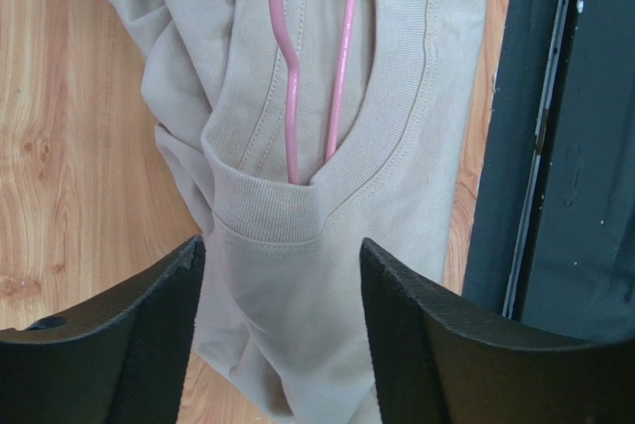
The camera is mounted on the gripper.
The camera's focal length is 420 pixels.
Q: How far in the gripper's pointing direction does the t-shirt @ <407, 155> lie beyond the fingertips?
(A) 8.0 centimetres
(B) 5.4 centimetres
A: (B) 5.4 centimetres
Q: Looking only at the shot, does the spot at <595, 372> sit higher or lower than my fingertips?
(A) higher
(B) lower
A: (B) lower
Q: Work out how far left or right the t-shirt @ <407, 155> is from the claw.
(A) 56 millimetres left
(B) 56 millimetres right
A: (B) 56 millimetres right
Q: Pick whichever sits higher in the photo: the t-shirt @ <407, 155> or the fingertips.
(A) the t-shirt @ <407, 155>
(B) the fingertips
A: (A) the t-shirt @ <407, 155>
